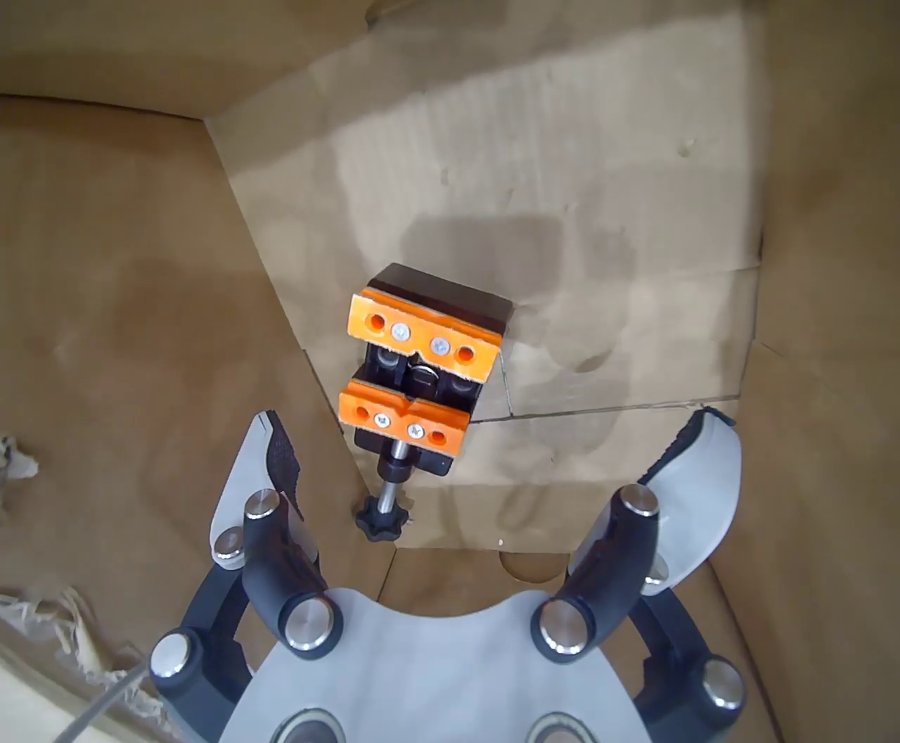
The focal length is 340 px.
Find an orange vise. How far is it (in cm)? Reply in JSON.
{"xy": [432, 333], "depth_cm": 12.5}
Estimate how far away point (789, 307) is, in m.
0.12
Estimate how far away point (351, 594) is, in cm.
6.5
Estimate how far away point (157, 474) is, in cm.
11.2
